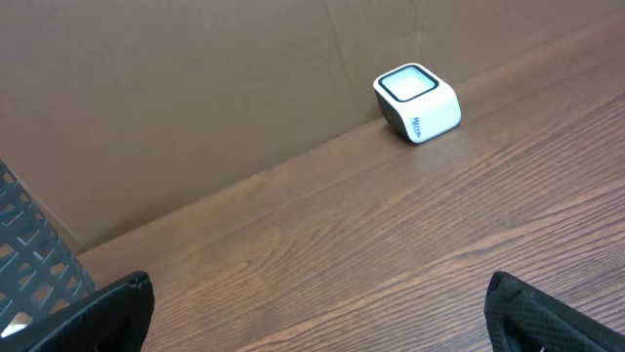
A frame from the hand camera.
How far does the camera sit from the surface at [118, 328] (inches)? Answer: Approximately 3.1 inches.
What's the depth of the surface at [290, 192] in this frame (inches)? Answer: The surface at [290, 192] sits about 20.4 inches away.
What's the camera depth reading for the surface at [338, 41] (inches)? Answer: Estimated at 22.4 inches.
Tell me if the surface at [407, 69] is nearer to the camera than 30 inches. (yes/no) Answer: Yes.
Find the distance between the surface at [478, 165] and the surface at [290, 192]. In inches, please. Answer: My estimate is 10.8 inches.
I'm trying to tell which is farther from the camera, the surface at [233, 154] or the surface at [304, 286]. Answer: It's the surface at [233, 154].
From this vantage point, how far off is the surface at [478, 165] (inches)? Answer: Somewhere near 15.4 inches.
